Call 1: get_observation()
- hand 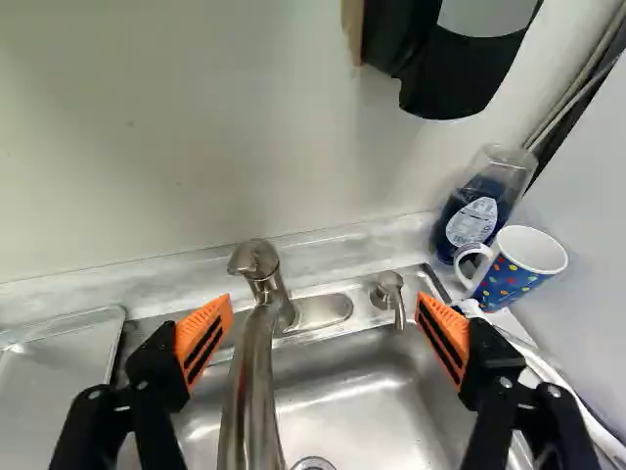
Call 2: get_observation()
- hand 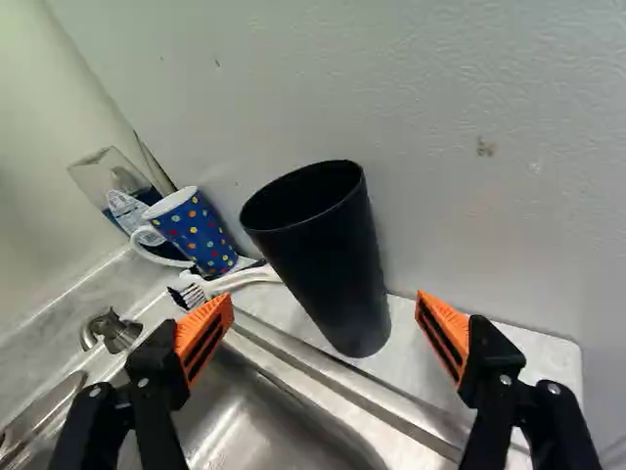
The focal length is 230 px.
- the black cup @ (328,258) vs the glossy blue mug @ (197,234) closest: The black cup
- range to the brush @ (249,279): 36 cm
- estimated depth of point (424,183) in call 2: 17 cm
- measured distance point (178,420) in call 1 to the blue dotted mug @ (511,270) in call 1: 61 cm
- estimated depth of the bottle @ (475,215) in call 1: 35 cm
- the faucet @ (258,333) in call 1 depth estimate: 21 cm
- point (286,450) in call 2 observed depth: 35 cm
